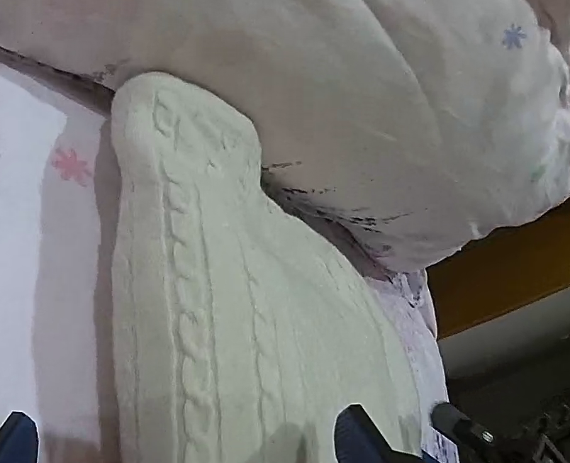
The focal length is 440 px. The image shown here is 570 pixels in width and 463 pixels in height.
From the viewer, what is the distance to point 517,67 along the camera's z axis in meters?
0.225

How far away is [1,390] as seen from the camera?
0.097 meters

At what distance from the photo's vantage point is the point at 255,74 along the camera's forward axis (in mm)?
192

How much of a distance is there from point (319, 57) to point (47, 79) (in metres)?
0.125

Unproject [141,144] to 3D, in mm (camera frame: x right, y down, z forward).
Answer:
(-50, -32, 148)

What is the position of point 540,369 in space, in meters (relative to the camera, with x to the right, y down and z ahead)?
(1.991, 0.911, 2.783)

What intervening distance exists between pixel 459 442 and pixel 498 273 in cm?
148.7

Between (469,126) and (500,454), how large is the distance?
7.47 inches

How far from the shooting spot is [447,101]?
226 mm

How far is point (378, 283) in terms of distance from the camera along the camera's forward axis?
0.462 m

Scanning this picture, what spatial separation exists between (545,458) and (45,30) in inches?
13.22

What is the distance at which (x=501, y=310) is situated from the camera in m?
1.484

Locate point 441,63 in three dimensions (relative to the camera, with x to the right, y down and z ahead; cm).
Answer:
(8.5, -8.9, 20.8)

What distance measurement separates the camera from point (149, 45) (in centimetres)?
17.1

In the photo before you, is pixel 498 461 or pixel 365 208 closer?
pixel 498 461

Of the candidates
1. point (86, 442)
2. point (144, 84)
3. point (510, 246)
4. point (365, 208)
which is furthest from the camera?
point (510, 246)

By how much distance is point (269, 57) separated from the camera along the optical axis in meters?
0.185

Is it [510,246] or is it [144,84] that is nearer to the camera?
[144,84]

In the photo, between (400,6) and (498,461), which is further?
(498,461)

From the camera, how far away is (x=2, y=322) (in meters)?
0.108

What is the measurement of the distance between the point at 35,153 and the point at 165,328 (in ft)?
0.305

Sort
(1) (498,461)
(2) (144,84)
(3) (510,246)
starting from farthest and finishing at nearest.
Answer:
1. (3) (510,246)
2. (1) (498,461)
3. (2) (144,84)

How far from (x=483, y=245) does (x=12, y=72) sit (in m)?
1.704
